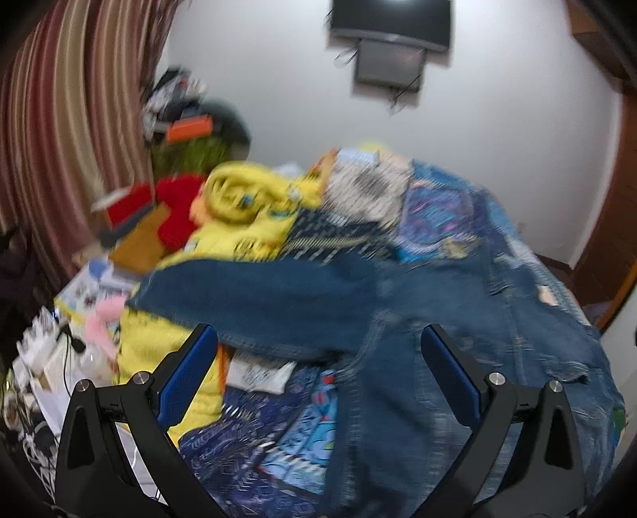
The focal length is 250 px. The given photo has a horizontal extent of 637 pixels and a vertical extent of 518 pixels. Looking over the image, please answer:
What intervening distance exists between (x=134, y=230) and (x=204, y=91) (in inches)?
48.99

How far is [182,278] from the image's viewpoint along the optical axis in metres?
0.345

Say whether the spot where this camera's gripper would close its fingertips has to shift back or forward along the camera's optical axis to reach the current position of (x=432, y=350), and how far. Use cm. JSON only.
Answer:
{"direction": "back", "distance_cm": 3.6}

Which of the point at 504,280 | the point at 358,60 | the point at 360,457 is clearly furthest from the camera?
the point at 358,60

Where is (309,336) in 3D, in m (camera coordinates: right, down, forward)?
(-0.010, 0.095, 0.291)

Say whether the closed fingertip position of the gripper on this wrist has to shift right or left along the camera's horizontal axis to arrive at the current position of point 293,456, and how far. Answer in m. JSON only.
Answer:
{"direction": "left", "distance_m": 0.024}

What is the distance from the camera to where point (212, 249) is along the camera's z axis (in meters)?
0.418

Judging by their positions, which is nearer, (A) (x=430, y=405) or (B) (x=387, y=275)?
(A) (x=430, y=405)

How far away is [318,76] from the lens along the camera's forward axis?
1.210m

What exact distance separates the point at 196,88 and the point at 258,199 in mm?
1336

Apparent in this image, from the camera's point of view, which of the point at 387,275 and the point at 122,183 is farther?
the point at 122,183

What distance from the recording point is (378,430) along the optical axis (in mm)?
181

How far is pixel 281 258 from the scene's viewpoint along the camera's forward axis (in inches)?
15.43

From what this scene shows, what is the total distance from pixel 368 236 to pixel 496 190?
1516 millimetres

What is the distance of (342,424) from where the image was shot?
0.683 ft

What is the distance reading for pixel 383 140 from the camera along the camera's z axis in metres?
1.386

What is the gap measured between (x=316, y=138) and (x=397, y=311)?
57.02 inches

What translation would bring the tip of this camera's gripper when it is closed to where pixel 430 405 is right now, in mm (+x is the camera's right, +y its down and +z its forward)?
(108, 103, 53)

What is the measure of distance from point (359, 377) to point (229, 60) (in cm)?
190.4

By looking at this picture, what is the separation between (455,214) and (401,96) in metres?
1.064

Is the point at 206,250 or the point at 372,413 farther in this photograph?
the point at 206,250

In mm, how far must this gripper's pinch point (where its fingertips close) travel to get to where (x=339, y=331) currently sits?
175

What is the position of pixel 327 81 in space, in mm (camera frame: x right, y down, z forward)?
(60, -1108, 1222)

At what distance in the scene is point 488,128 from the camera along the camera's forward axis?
3.693ft

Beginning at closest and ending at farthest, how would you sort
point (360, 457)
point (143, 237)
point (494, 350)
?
point (360, 457), point (494, 350), point (143, 237)

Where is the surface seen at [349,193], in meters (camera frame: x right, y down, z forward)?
(0.084, -0.176, 0.623)

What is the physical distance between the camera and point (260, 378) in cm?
28.3
